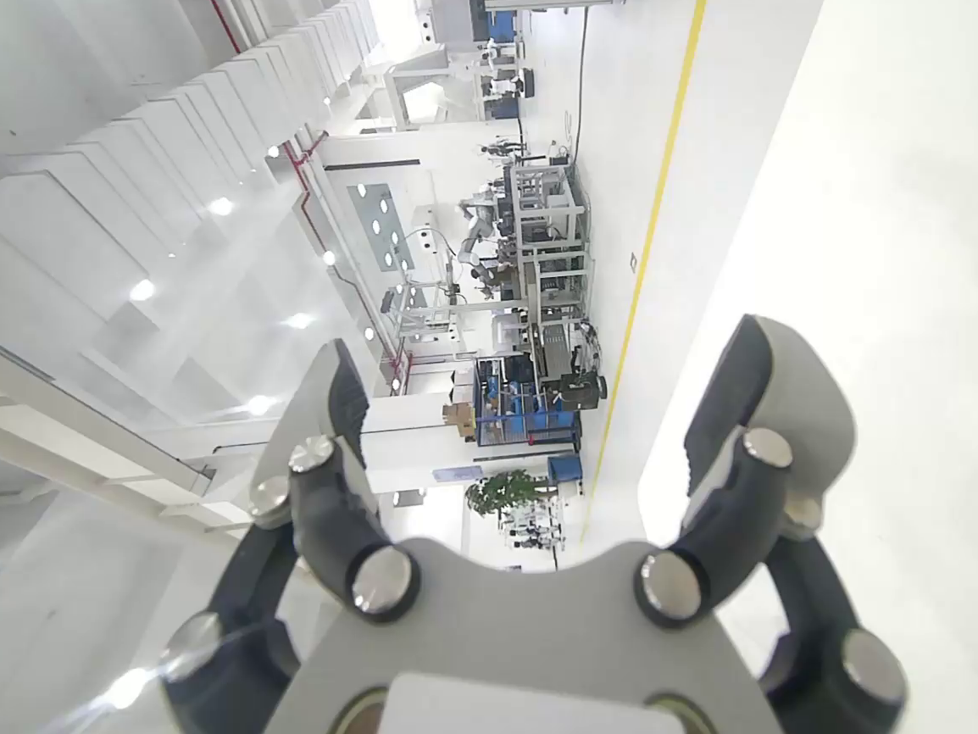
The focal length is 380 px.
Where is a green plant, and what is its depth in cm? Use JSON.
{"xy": [502, 491], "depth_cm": 555.0}
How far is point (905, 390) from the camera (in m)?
0.231
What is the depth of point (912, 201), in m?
0.217
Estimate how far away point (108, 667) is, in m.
3.864
